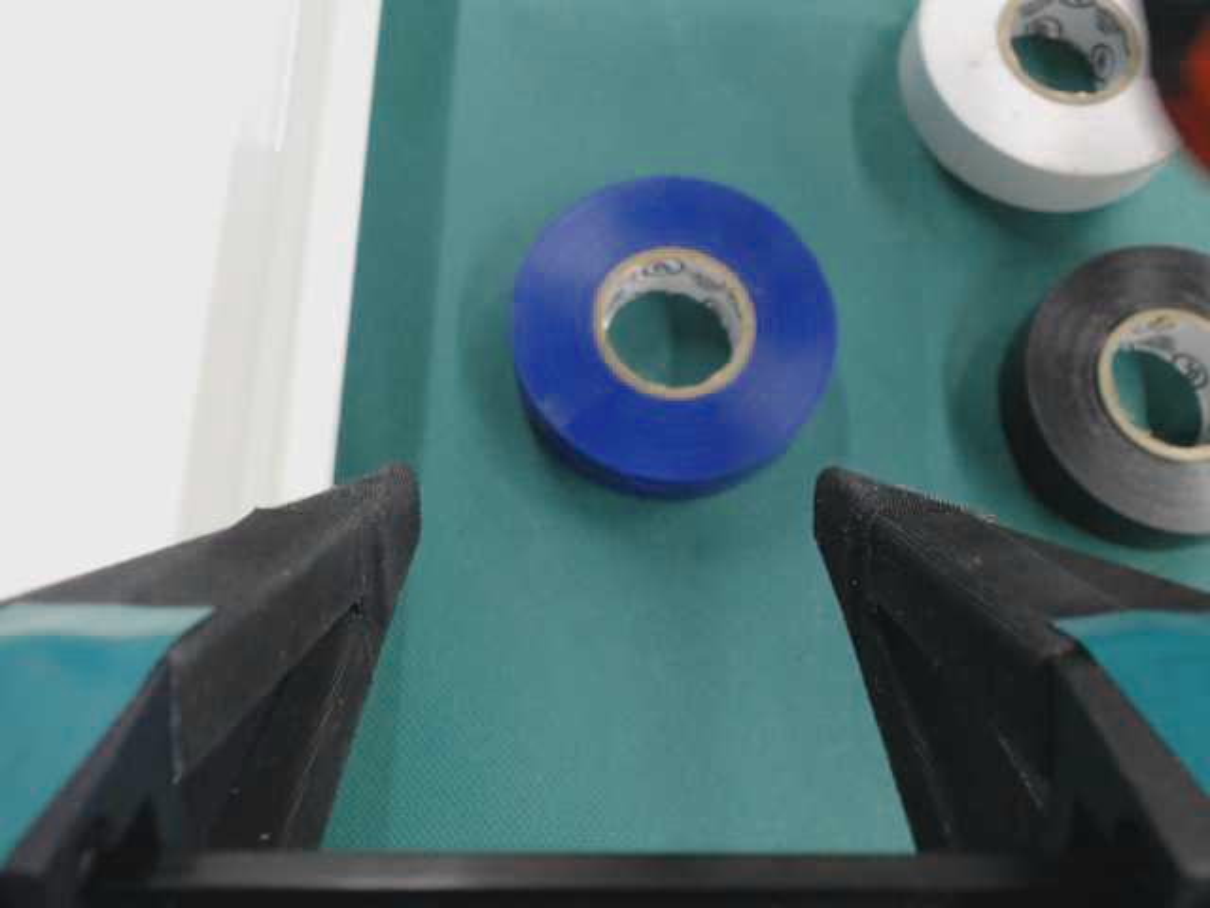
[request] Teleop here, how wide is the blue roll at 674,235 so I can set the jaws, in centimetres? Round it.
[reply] 7cm
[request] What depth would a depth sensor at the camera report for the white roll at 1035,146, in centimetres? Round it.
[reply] 29cm
